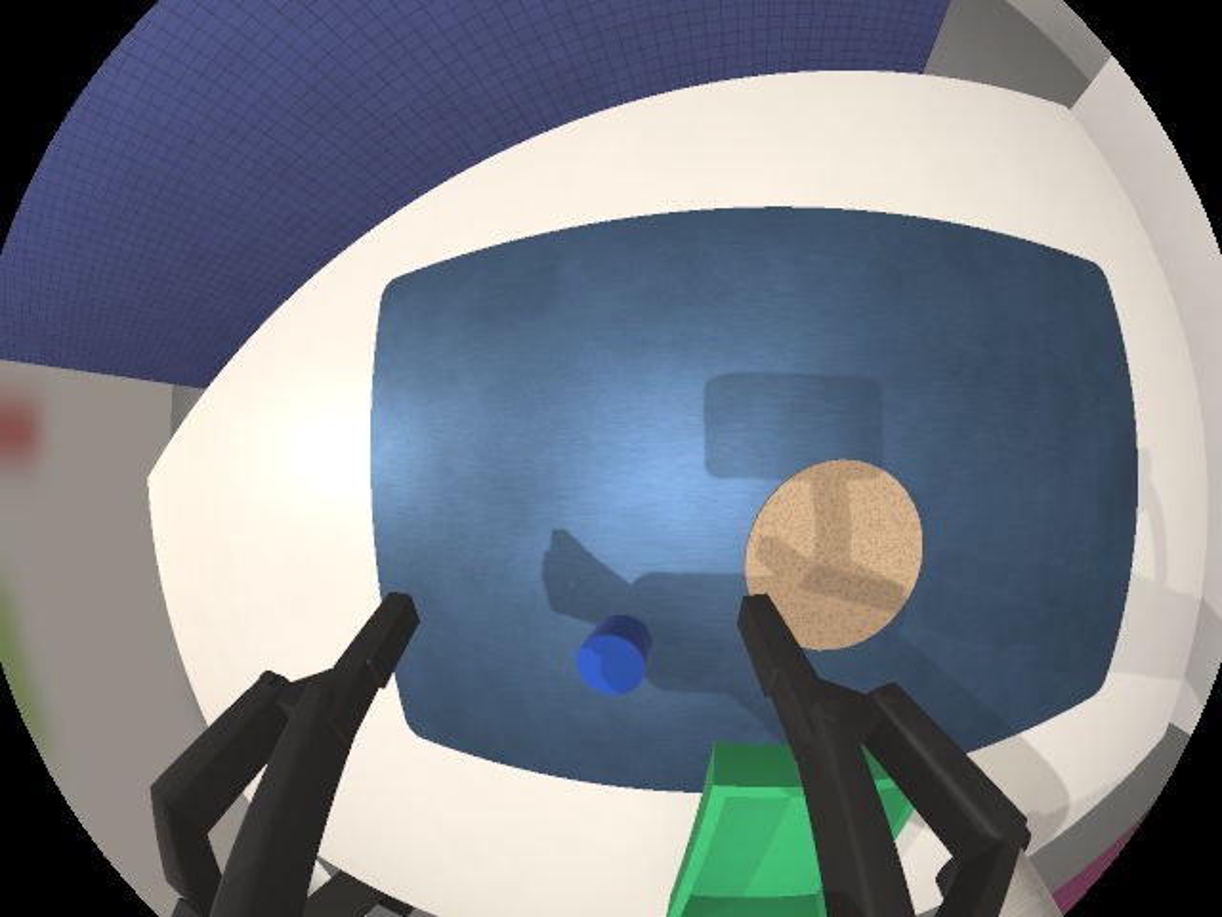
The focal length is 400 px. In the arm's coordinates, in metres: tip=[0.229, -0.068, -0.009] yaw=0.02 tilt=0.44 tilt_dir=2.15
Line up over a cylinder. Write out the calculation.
Cylinder: pixel (615, 656)
Going straight down, the gripper lands at: (632, 552)
Offset right in the picture ≈ -0.003 m
Offset up in the picture ≈ -0.041 m
Picture right, in the arm's axes = (cos(yaw), sin(yaw)) = (cos(0.02), sin(0.02)) = (1.000, 0.020)
Picture up, in the arm's axes = (-sin(yaw), cos(yaw)) = (-0.020, 1.000)
Move = offset right × picture right + offset up × picture up = -0.003 × (1.000, 0.020) + (-0.041) × (-0.020, 1.000) = (-0.002, -0.041) m
New position = tip + move = (0.229, -0.068) + (-0.002, -0.041) = (0.227, -0.109) m
Distance to move = √((-0.002)² + (-0.041)²) = 0.041 m
Lined up before moving (within 0.02 m)? 0.041 ≥ 0.02, so no
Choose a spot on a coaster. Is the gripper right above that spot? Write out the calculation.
Coaster: pixel (835, 553)
Going straight down, the gripper lands at: (632, 552)
Offset right in the picture ≈ 0.092 m
Offset up in the picture ≈ -0.001 m
Picture right, in the arm's axes = (cos(yaw), sin(yaw)) = (cos(0.02), sin(0.02)) = (1.000, 0.020)
Picture up, in the arm's axes = (-sin(yaw), cos(yaw)) = (-0.020, 1.000)
Move = offset right × picture right + offset up × picture up = 0.092 × (1.000, 0.020) + (-0.001) × (-0.020, 1.000) = (0.092, 0.001) m
New position = tip + move = (0.229, -0.068) + (0.092, 0.001) = (0.321, -0.067) m
Distance to move = √(0.092² + 0.001²) = 0.092 m
Lined up (within 0.02 m)? 0.092 ≥ 0.02, so no
